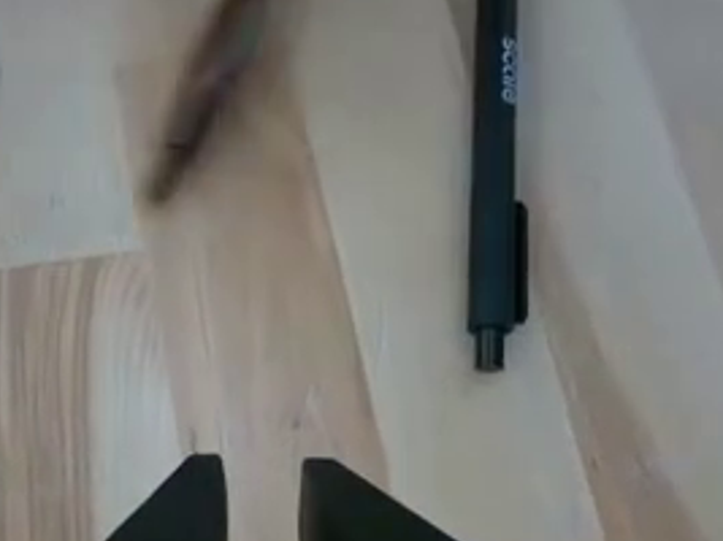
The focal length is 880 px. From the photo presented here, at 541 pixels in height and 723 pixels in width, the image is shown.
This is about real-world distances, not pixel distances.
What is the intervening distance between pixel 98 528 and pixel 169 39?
11.7cm

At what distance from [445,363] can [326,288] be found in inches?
1.23

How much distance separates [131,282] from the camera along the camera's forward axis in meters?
0.19

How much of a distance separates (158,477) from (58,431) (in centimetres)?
2.3

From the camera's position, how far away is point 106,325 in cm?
18.5

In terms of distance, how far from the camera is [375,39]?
0.23 m

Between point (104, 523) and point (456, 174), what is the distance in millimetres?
115

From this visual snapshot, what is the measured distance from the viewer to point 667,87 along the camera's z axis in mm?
243

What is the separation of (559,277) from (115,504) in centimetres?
11.4

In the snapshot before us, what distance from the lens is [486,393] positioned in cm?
20.2

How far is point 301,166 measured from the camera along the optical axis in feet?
0.69

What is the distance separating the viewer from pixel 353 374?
0.640 ft

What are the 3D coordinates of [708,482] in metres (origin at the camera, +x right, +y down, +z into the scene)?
(0.075, 0.047, 0.208)

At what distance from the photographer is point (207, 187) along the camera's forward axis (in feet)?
0.66

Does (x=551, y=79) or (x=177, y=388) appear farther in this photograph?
(x=551, y=79)

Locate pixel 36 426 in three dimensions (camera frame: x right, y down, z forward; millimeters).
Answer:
(-68, 32, 173)

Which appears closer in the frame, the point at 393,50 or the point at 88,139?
the point at 88,139

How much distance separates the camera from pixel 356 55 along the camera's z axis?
8.82 inches

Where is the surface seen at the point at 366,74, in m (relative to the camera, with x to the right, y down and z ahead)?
(0.000, -0.048, 0.223)

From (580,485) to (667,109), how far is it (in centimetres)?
9.9
